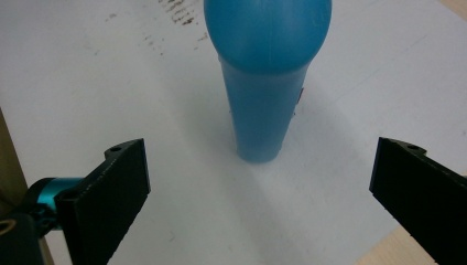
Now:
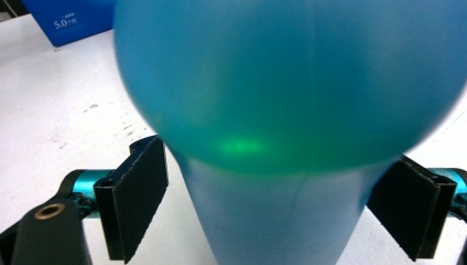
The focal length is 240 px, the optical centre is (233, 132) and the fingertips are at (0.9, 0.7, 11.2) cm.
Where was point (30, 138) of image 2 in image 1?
[66, 45]
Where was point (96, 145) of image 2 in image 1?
[124, 52]
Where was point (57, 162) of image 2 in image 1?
[97, 66]
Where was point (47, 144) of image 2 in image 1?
[83, 50]
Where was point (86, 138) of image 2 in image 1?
[114, 46]
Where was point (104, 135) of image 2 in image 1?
[129, 44]
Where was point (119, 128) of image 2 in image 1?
[141, 38]
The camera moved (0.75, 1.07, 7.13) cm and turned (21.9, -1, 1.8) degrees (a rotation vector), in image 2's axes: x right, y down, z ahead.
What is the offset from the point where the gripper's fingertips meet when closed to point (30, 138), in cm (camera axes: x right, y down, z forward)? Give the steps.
In image 1: (66, 45)
Lens distortion: small
Corrected for the turn = (66, 45) rotated by (-21.9, 1, -1.8) degrees = (80, 145)
Disparity in x = 80 − 30 = 50 px
Pixels from centre = 80 − 233 = -153 px
Depth = (focal length × move right − pixels from centre × move ahead) ÷ disparity = (240 × 0.75 − (-153) × 7.13) ÷ 50 = (180 − (-1090.89)) ÷ 50 = 1270.89 ÷ 50 = 25.4 cm
Right of the camera ≈ -21.7 cm
Down from the camera ≈ 0.7 cm
Offset = (right, down, depth) − fingertips = (-21.7, 0.7, 25.4) − (0.9, 0.7, 11.2) = (-22.6, 0.0, 14.2) cm
Between the fingers? no
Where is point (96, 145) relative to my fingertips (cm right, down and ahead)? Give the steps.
In image 1: (124, 52)
Lens distortion: small
Corrected for the turn = (124, 52) rotated by (-21.9, 1, -1.8) degrees = (133, 150)
Disparity in x = 133 − 96 = 37 px
Pixels from centre = 133 − 233 = -100 px
Depth = (focal length × move right − pixels from centre × move ahead) ÷ disparity = (240 × 0.75 − (-100) × 7.13) ÷ 37 = (180 − (-713)) ÷ 37 = 893 ÷ 37 = 24.1 cm
Right of the camera = (x − centre x) × depth ÷ focal length = (96 − 233) × 24.1 ÷ 240 = -13.8 cm
Down from the camera = (y − centre y) × depth ÷ focal length = (145 − 132) × 24.1 ÷ 240 = 1.3 cm
Offset = (right, down, depth) − fingertips = (-13.8, 1.3, 24.1) − (0.9, 0.7, 11.2) = (-14.7, 0.6, 12.9) cm
Between the fingers? no
